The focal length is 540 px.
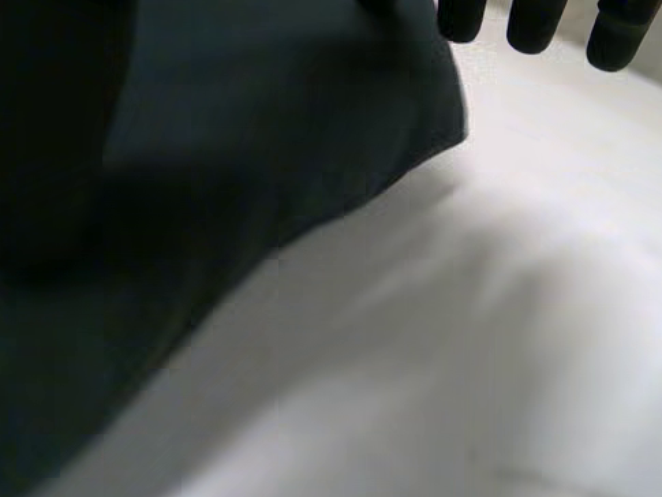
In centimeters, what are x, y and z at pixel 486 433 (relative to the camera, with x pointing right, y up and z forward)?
(4.5, -5.4, 15.5)

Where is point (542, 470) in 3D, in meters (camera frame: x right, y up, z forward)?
(0.059, -0.062, 0.149)

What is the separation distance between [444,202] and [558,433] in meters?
0.118

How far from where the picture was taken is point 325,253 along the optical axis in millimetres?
202

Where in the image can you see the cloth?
(204,115)

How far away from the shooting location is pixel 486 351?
0.180 metres

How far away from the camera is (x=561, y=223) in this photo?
0.256 meters

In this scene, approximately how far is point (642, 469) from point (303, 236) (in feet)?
0.439

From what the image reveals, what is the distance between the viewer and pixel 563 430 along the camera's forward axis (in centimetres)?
16.1

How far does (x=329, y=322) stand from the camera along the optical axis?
0.176 meters

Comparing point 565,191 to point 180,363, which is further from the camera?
point 565,191

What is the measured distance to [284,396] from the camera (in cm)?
15.2

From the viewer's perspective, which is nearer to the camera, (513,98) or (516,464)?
(516,464)

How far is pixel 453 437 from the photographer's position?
15.2cm

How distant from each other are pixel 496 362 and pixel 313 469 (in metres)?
0.073

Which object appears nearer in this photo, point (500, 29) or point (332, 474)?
point (332, 474)

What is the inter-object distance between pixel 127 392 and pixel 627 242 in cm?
23.1

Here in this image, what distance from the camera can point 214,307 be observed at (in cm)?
16.7
